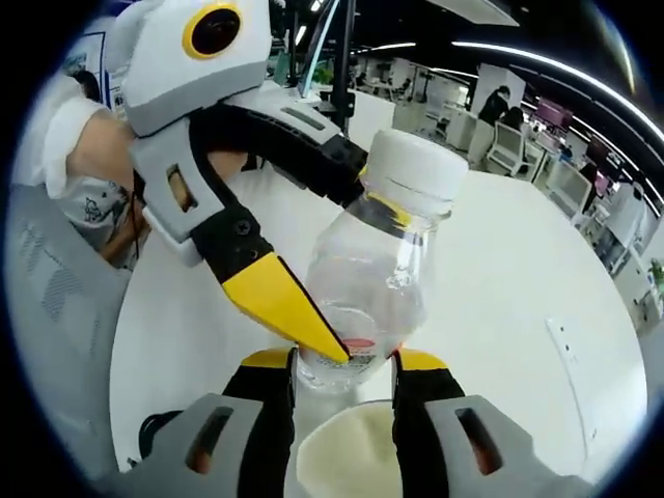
The 3D distance between pixel (403, 360) and pixel (204, 246) comes to 9.4 cm.
The 3D distance between pixel (174, 359) and pixel (524, 197) comes to 84.7 cm.
The 3D distance between pixel (282, 205) and pixel (274, 237) comes to 7.1 cm.
From where the picture was taken, pixel (160, 329) is about 16.9 cm away.
In this image, the depth of pixel (282, 205) is roughly 32.9 cm.
